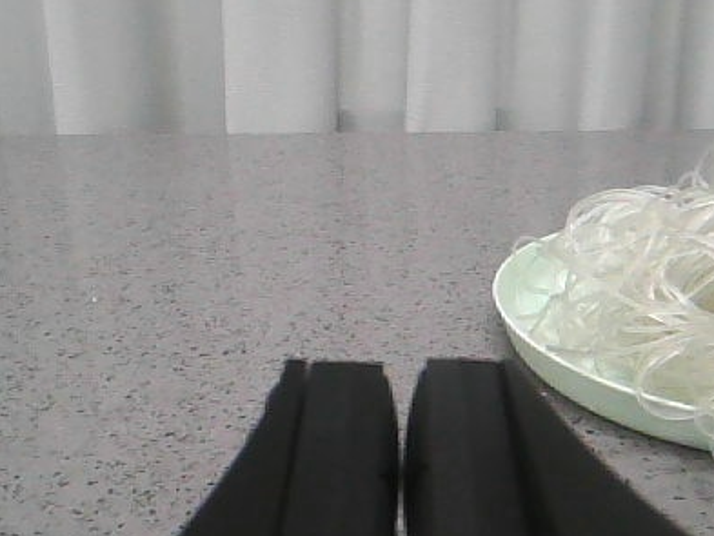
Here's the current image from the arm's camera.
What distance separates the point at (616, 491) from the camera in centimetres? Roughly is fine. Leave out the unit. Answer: 8
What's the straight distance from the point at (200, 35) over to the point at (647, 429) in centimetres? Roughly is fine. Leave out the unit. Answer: 54
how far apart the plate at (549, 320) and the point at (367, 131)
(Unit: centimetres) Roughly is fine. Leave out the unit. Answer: 41
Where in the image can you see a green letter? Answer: not in frame
